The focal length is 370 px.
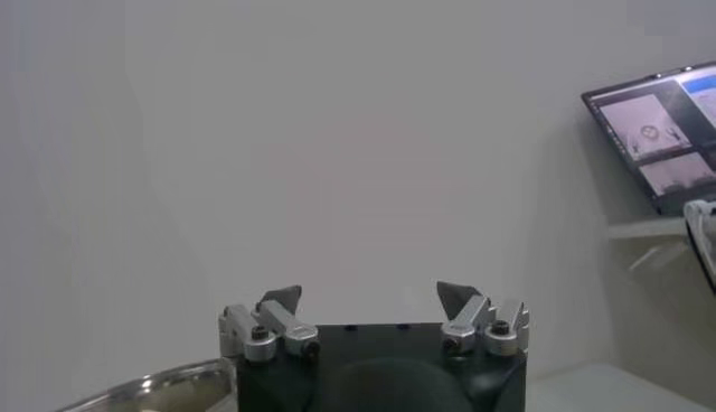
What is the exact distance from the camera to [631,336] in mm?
644

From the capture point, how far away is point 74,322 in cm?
61.9

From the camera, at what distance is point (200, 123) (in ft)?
2.078

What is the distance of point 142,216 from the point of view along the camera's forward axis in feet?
2.074

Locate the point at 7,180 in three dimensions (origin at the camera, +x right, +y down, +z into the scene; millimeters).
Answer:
(-605, -54, 625)

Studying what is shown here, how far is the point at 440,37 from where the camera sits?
2.158 ft

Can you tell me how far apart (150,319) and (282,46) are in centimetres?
52.2

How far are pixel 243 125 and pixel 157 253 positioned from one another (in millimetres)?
265

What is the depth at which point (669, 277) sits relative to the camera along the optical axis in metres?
0.653

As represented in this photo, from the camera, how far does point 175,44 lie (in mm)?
631

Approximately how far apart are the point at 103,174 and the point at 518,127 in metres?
0.735

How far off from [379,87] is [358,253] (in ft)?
0.961

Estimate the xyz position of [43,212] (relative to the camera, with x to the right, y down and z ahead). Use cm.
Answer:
(-54.5, -0.1, 62.6)

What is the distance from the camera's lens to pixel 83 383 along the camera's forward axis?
61.5 centimetres

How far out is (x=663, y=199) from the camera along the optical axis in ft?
1.856

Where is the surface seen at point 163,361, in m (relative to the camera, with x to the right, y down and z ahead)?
(-0.335, 0.253, 0.624)

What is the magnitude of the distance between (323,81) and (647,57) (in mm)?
607

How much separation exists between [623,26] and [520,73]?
0.225 m
